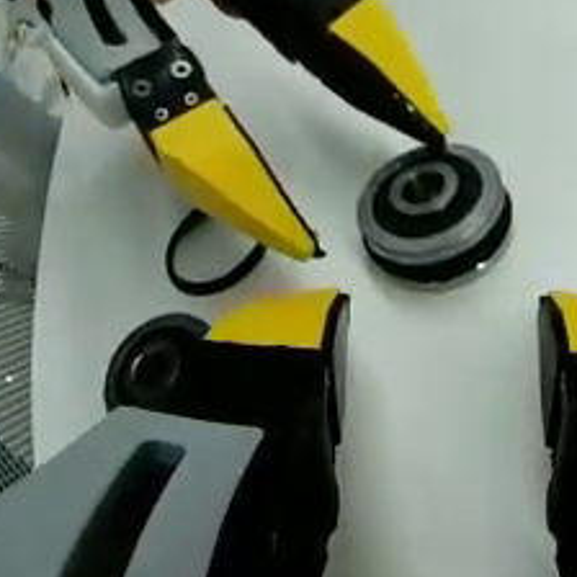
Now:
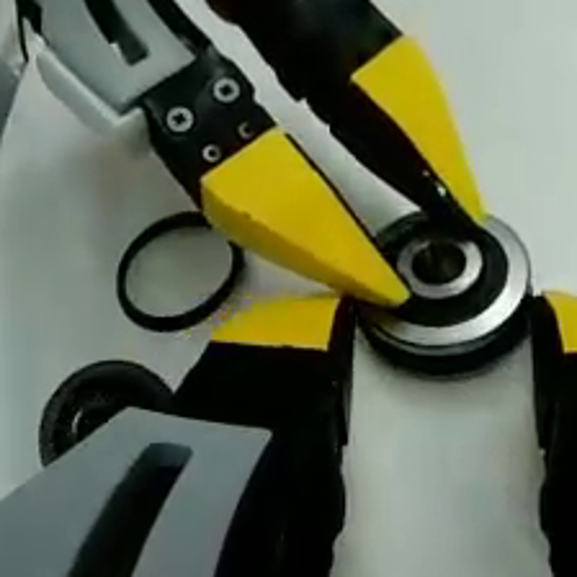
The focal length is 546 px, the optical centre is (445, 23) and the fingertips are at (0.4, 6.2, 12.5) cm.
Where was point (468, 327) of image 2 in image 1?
[452, 234]
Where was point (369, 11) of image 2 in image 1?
out of view
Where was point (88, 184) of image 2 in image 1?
[129, 192]
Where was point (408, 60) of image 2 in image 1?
[374, 12]
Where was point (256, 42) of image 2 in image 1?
[257, 26]
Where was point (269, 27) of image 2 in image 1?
[263, 9]
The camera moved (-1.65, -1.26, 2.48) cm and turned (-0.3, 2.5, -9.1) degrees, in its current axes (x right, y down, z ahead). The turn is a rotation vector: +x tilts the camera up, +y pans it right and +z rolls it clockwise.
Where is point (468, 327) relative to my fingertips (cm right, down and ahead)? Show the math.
Match in image 1: (452, 234)
Lens distortion: too large to triangulate
Depth by eye ~ 10.4 cm
Right of the camera ~ 0.5 cm
Down from the camera ~ 6.5 cm
Offset = (right, down, depth) - fingertips = (0.5, 6.5, 10.4) - (0.4, 6.2, 12.5) = (0.1, 0.3, -2.1) cm
Between the fingers? yes
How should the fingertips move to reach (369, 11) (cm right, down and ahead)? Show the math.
Match in image 1: out of view, so can't triangulate
Depth by eye ~ 13.5 cm
Right of the camera = (x - centre x) * depth / focal length = (369 - 445) * 13.5 / 546 = -1.9 cm
Down from the camera = (y - centre y) * depth / focal length = (11 - 23) * 13.5 / 546 = -0.3 cm
Offset = (right, down, depth) - fingertips = (-1.9, -0.3, 13.5) - (0.4, 6.2, 12.5) = (-2.3, -6.5, 1.0) cm
Between the fingers? no
